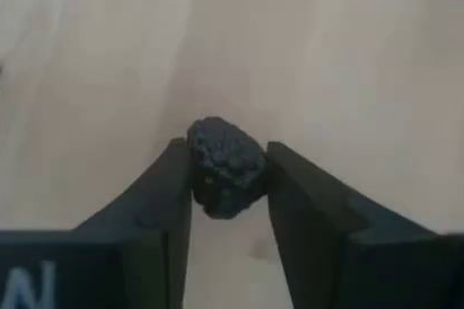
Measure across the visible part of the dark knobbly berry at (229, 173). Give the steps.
Real span ≈ 2.7 cm
Opposite edges: (223, 120), (235, 216)
Span in pixels = sqrt((235 - 223)^2 + (216 - 120)^2) = 97 px
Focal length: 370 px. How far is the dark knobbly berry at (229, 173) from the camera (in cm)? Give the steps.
Depth = focal length * real span / span in pixels = 370 * 2.7 / 97 = 10.3 cm
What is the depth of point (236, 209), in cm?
9.7
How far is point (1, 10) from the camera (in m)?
0.14
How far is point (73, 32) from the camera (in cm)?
14.3
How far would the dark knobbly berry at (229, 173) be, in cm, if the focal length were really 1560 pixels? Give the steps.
Depth = focal length * real span / span in pixels = 1560 * 2.7 / 97 = 43.4 cm
